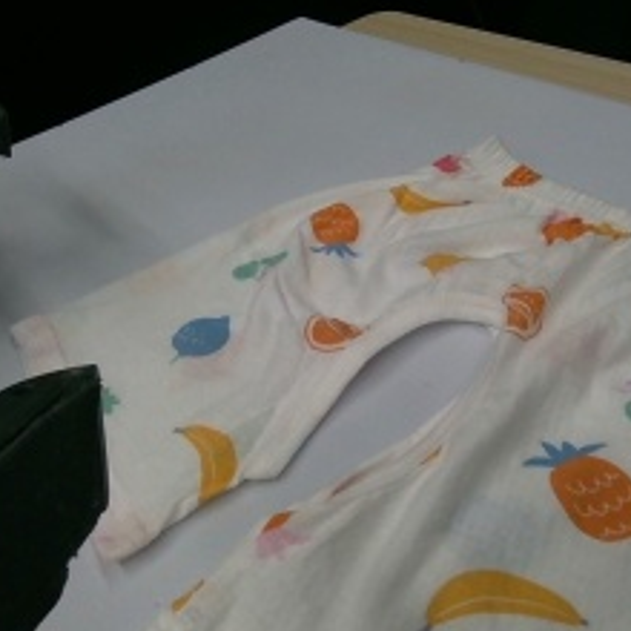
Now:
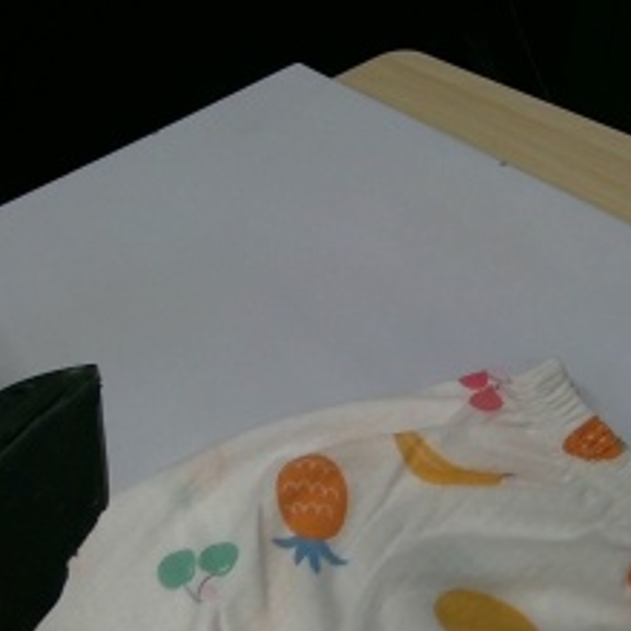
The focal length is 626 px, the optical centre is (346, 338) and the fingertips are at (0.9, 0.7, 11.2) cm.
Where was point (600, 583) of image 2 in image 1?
[524, 236]
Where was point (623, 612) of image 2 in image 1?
[537, 244]
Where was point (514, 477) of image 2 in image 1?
[471, 202]
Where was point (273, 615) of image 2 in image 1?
[313, 280]
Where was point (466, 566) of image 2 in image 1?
[438, 242]
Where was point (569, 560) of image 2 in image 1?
[505, 230]
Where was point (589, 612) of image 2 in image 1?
[516, 248]
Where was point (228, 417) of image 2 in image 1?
[272, 201]
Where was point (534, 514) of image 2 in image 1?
[483, 216]
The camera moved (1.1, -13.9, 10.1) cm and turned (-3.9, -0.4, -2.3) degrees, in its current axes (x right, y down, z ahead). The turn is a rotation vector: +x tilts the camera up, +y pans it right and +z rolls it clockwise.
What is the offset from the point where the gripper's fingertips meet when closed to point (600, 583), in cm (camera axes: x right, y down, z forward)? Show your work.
In image 1: (524, 236)
Lens distortion: small
With the camera's turn undone = (524, 236) rotated by (3.9, 0.4, 2.3) degrees = (536, 199)
Disparity in y = 199 − 583 = -384 px
Pixels from centre = 199 − 338 = -139 px
Depth = (focal length × move down − pixels from centre × move ahead) / disparity = (626 × (-13.9) − (-139) × 10.1) / (-384) = (-8701.4 − (-1403.9)) / (-384) = -7297.5 / (-384) = 19.0 cm
Right of the camera = (x − centre x) × depth / focal length = (600 − 346) × 19.0 / 626 = 7.7 cm
Down from the camera = (y − centre y) × depth / focal length = (583 − 338) × 19.0 / 626 = 7.4 cm
From the fingertips = (right, down, depth) − fingertips = (7.7, 7.4, 19.0) − (0.9, 0.7, 11.2) = (6.8, 6.7, 7.8) cm
Between the fingers? no
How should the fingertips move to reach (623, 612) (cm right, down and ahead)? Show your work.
In image 1: (537, 244)
Lens distortion: small
With the camera's turn undone = (537, 244) rotated by (3.9, 0.4, 2.3) degrees = (549, 208)
Disparity in y = 208 − 612 = -404 px
Pixels from centre = 208 − 338 = -130 px
Depth = (focal length × move down − pixels from centre × move ahead) / disparity = (626 × (-13.9) − (-130) × 10.1) / (-404) = (-8701.4 − (-1313)) / (-404) = -7388.4 / (-404) = 18.3 cm
Right of the camera = (x − centre x) × depth / focal length = (623 − 346) × 18.3 / 626 = 8.1 cm
Down from the camera = (y − centre y) × depth / focal length = (612 − 338) × 18.3 / 626 = 8.0 cm
From the fingertips = (right, down, depth) − fingertips = (8.1, 8.0, 18.3) − (0.9, 0.7, 11.2) = (7.2, 7.3, 7.1) cm
Between the fingers? no
